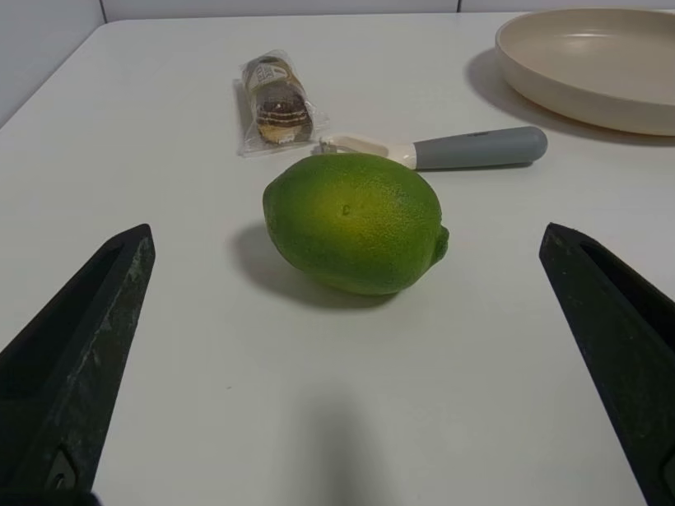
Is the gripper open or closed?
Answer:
It is open.
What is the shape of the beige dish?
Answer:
Round and shallow.
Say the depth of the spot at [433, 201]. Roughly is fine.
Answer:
Approx. 23 cm
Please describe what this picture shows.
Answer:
A gripper with two dark fingers faces a green citrus fruit on a white surface, with a grey-handled utensil, a small wrapped item and a beige dish behind it.
